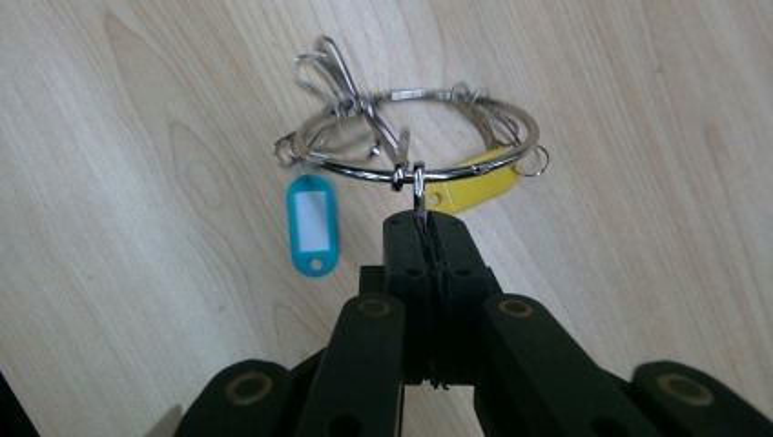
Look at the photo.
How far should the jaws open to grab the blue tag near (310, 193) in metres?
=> 0.020 metres.
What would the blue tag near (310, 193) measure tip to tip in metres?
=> 0.046 metres.
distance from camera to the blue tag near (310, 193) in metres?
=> 0.177 metres.
